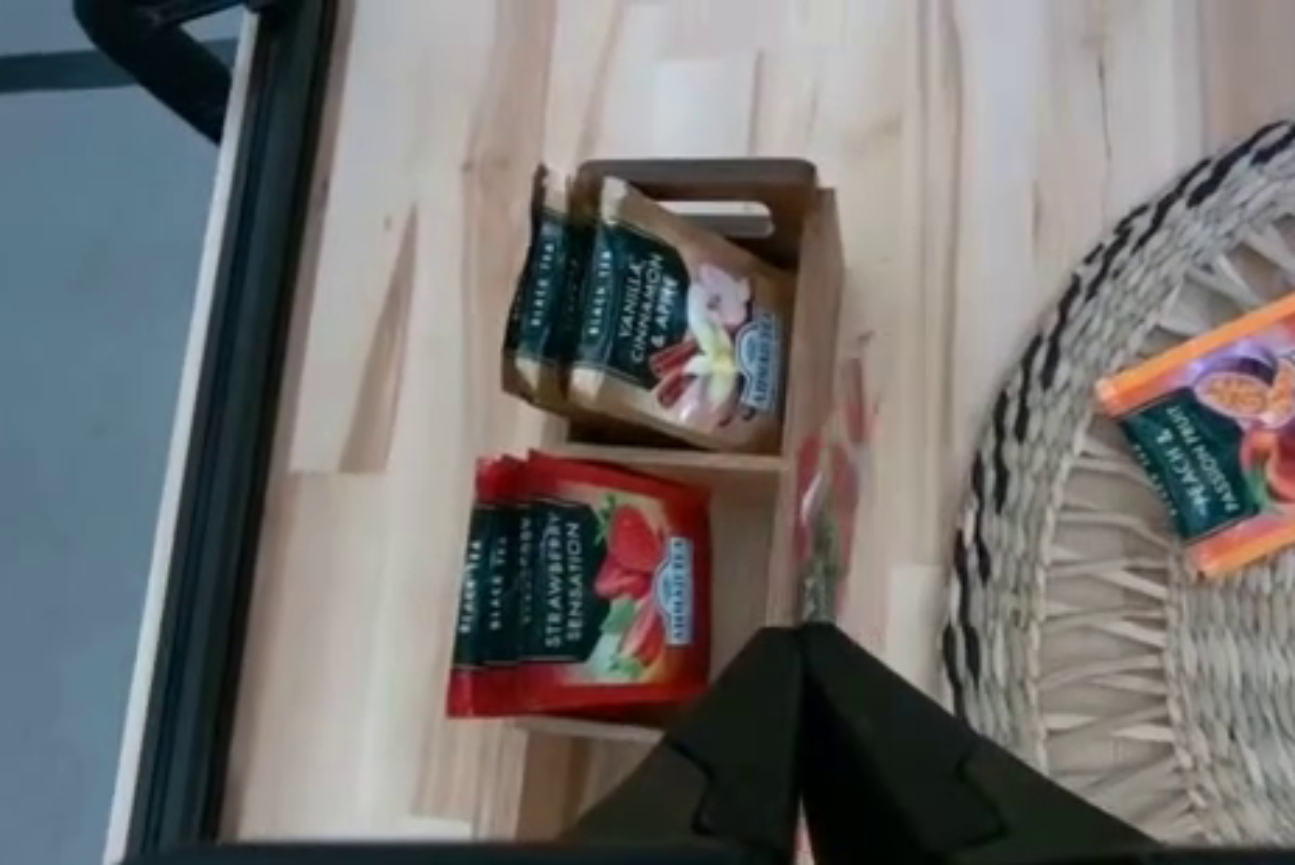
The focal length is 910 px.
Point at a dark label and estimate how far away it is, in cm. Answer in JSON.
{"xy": [1181, 435], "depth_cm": 27.0}
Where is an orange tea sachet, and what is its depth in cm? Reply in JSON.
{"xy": [1282, 435], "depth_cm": 26.3}
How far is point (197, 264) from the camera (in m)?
1.509
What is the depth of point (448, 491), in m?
0.328
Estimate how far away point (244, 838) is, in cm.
32.0
